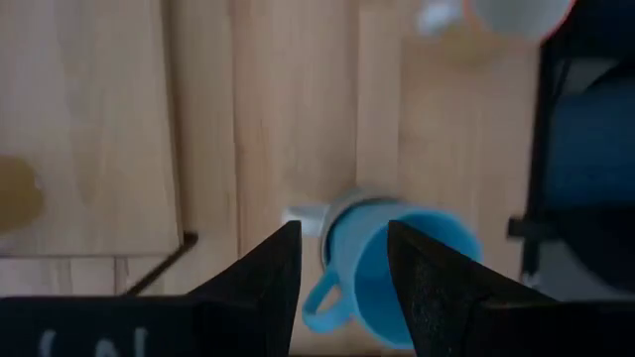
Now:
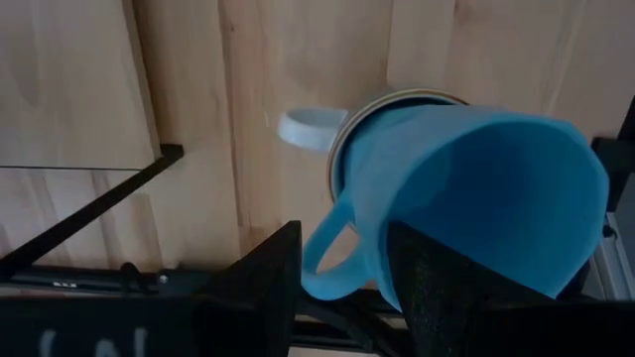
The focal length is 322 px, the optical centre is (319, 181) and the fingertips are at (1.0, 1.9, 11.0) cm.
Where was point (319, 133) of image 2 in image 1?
[311, 222]
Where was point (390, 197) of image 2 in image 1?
[358, 259]
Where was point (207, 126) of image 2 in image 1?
[219, 219]
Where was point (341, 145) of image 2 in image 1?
[328, 230]
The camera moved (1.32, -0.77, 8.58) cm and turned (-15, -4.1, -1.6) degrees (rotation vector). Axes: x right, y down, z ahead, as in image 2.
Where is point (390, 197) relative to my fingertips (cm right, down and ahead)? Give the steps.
Match in image 1: (358, 259)
Lens distortion: small, but the shift is too small to rely on once the turn is undone
Estimated depth: about 9.9 cm
Right of the camera = (x - centre x) * depth / focal length = (390 - 319) * 9.9 / 322 = 2.2 cm
Down from the camera = (y - centre y) * depth / focal length = (197 - 181) * 9.9 / 322 = 0.5 cm
Offset = (right, down, depth) - fingertips = (2.2, 0.5, 9.9) - (1.0, 1.9, 11.0) = (1.2, -1.4, -1.1) cm
Between the fingers? maybe
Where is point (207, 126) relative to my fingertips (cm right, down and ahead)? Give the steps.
Match in image 1: (219, 219)
Lens distortion: small
Without the rotation = (219, 219) rotated by (15, 4.1, 1.6) degrees = (244, 132)
Shift in x = 244 - 207 = 37 px
Pixels from centre = 244 - 319 = -75 px
Depth = (focal length * move right - pixels from centre * move ahead) / shift = (322 * 1.32 - (-75) * 8.58) / 37 = (425.04 - (-643.5)) / 37 = 1068.54 / 37 = 28.9 cm
Right of the camera = (x - centre x) * depth / focal length = (207 - 319) * 28.9 / 322 = -10.1 cm
Down from the camera = (y - centre y) * depth / focal length = (126 - 181) * 28.9 / 322 = -4.9 cm
Offset = (right, down, depth) - fingertips = (-10.1, -4.9, 28.9) - (1.0, 1.9, 11.0) = (-11.1, -6.8, 17.9) cm
Between the fingers? no
